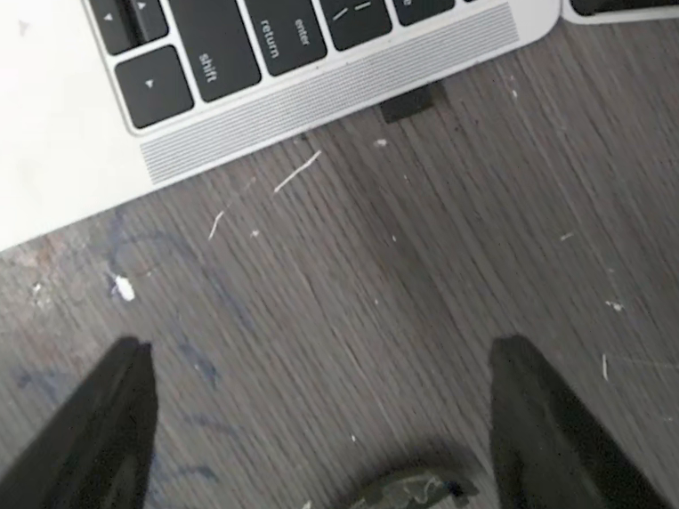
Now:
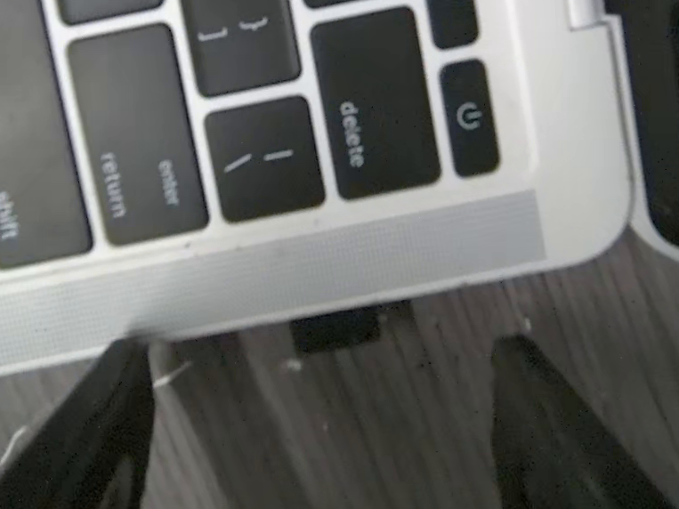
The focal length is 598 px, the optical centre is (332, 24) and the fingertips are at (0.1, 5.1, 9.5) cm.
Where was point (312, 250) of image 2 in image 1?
[389, 58]
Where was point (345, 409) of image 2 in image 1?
[416, 164]
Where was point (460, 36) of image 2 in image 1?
out of view
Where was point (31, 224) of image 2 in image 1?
[223, 71]
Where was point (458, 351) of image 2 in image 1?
[477, 117]
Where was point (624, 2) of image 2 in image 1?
out of view
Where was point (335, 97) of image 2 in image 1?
out of view
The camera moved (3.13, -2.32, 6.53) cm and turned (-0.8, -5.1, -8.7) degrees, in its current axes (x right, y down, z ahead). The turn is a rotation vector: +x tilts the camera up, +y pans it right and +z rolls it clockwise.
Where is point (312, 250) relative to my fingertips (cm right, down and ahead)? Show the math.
In image 1: (389, 58)
Lens distortion: small
Corrected for the turn = (389, 58) rotated by (0.8, 5.1, 8.7) degrees = (438, 62)
Parallax in y = 62 - 250 = -188 px
Pixels from centre = 62 - 24 = 38 px
Depth = (focal length * move down - pixels from centre * move ahead) / parallax = (598 * (-2.32) - 38 * 6.53) / (-188) = (-1387.36 - 248.14) / (-188) = -1635.5 / (-188) = 8.7 cm
Right of the camera ~ -0.3 cm
Down from the camera ~ 3.1 cm
Offset = (right, down, depth) - fingertips = (-0.3, 3.1, 8.7) - (0.1, 5.1, 9.5) = (-0.4, -2.0, -0.8) cm
Would closing now pinch that exact spot? no
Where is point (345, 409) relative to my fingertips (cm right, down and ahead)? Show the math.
In image 1: (416, 164)
Lens distortion: small
Corrected for the turn = (416, 164) rotated by (0.8, 5.1, 8.7) degrees = (449, 173)
Parallax in y = 173 - 409 = -236 px
Pixels from centre = 173 - 24 = 149 px
Depth = (focal length * move down - pixels from centre * move ahead) / parallax = (598 * (-2.32) - 149 * 6.53) / (-236) = (-1387.36 - 972.97) / (-236) = -2360.33 / (-236) = 10.0 cm
Right of the camera ~ 0.2 cm
Down from the camera ~ 6.0 cm
Offset = (right, down, depth) - fingertips = (0.2, 6.0, 10.0) - (0.1, 5.1, 9.5) = (0.1, 0.9, 0.5) cm
Would closing now pinch that exact spot? maybe
